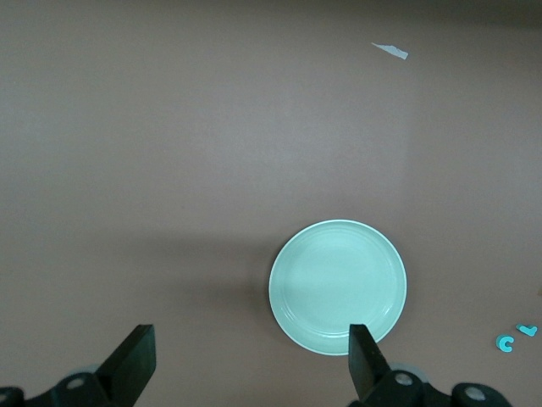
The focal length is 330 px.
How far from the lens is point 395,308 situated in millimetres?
473

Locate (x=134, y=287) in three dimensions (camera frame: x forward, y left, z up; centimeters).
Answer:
(48.6, 20.7, -11.9)

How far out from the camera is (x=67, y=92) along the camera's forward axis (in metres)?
0.467

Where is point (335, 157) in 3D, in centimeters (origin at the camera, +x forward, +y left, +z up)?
(48.2, -9.1, 7.3)

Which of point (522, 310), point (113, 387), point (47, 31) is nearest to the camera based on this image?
point (113, 387)

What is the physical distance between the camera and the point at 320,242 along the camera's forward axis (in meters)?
0.481

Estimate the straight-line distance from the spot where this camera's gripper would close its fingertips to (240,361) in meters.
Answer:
0.375

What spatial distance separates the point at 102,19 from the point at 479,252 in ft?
2.130

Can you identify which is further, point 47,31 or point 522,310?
point 522,310

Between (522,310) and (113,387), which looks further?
(522,310)

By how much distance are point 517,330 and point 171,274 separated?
53.5 cm

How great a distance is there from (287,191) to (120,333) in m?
0.328

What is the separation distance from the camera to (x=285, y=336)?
0.495 metres

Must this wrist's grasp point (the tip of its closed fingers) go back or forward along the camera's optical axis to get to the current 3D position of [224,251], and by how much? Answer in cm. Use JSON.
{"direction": "forward", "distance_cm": 32.1}

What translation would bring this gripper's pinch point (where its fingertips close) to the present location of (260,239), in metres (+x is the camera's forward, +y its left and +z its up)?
(0.322, 0.009, 0.015)

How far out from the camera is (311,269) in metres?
0.483

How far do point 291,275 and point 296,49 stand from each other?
32.8cm

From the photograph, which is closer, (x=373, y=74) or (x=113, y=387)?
(x=113, y=387)

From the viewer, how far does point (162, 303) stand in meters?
0.488

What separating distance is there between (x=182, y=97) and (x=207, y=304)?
0.305 meters

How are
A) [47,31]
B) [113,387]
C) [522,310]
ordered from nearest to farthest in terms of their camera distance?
1. [113,387]
2. [47,31]
3. [522,310]

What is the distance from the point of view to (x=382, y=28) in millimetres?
473

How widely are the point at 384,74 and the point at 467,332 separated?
41.1cm

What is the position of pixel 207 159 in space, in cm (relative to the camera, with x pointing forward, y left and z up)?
(47.7, 9.7, 6.9)

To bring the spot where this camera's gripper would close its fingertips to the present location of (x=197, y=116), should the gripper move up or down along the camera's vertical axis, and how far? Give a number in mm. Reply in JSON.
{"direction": "up", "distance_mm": 193}

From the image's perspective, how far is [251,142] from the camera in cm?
47.7

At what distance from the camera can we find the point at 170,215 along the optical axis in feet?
1.578
